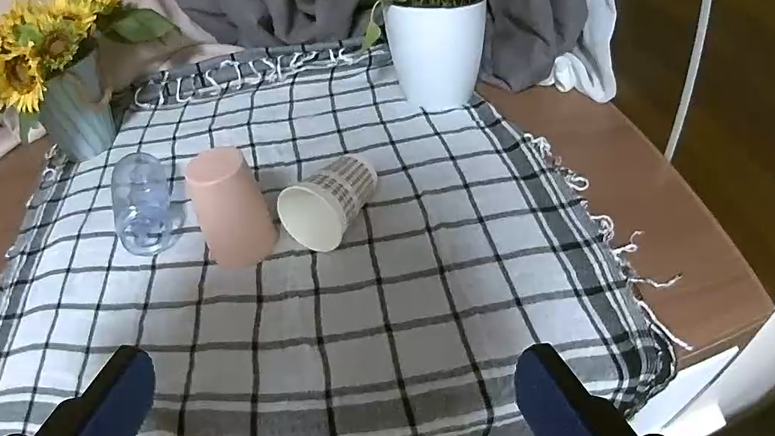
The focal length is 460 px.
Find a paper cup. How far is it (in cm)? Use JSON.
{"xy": [327, 201], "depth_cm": 42.0}
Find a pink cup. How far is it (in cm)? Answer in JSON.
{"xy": [231, 204], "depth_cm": 41.1}
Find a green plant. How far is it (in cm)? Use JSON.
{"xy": [437, 49], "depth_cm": 55.2}
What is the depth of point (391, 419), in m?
0.322
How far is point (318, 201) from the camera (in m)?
0.424
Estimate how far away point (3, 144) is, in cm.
75.8
